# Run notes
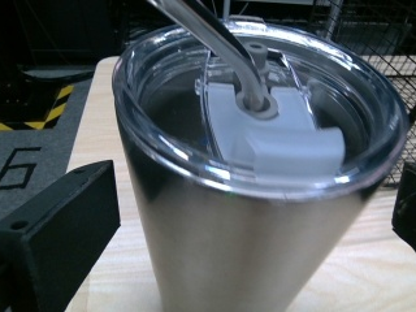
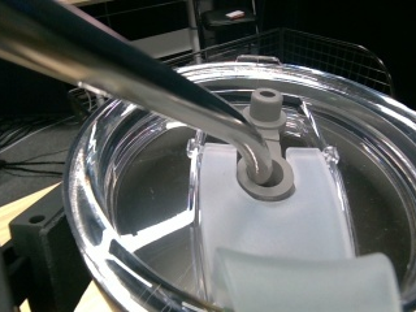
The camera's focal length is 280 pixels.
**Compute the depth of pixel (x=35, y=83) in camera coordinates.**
about 1.650 m

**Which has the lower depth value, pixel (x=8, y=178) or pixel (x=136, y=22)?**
pixel (x=8, y=178)

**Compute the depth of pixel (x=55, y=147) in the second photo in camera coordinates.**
about 1.690 m

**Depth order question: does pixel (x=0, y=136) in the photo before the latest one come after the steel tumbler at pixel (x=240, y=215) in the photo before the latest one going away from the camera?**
yes

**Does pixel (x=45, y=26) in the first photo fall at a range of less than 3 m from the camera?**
yes

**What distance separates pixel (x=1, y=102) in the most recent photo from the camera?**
about 1.760 m

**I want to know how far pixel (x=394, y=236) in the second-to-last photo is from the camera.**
about 0.229 m

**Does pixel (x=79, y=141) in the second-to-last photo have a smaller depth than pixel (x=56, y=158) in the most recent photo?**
yes

